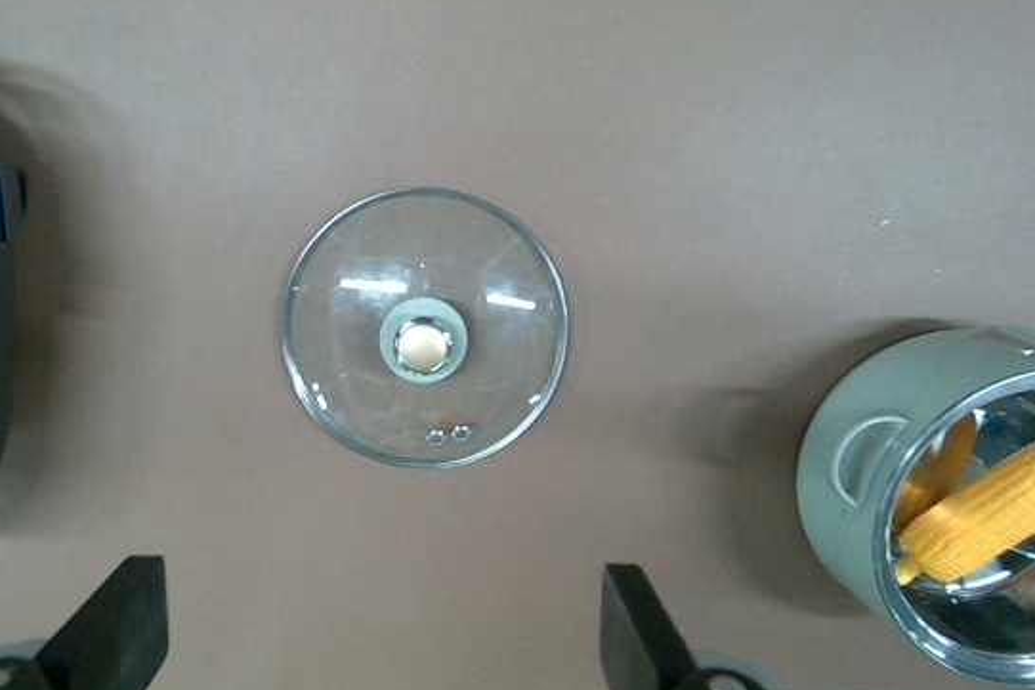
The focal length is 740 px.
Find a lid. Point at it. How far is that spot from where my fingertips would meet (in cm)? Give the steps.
Where the fingertips would meet: at (385, 603), depth: about 16.4 cm
Lid: at (428, 320), depth: about 57.9 cm
Forward = object depth - fingertip depth = 57.9 - 16.4 = 41.5 cm
Right of the fingertips: about 0.8 cm
Down from the fingertips: about -6.5 cm
Total distance = sqrt(forward^2 + right^2 + down^2) = sqrt(41.5^2 + 0.8^2 + (-6.5)^2) = 42.0 cm
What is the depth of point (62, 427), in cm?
64.8
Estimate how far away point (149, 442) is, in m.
0.649
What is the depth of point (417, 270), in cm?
61.6
